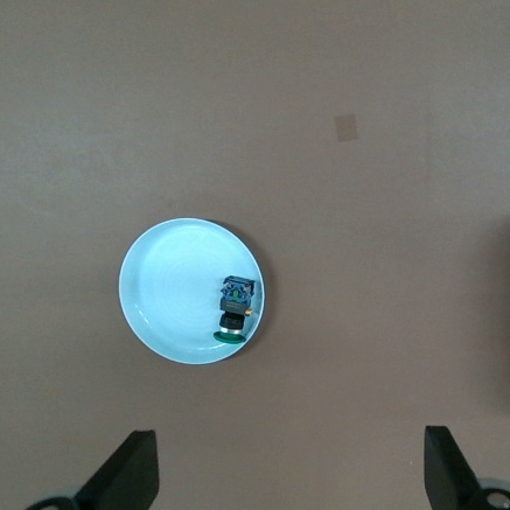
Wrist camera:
The along-axis distance from the fingertips to the blue plate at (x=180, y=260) works out to 410 millimeters.
With the gripper as reference, the blue plate sits to the left.
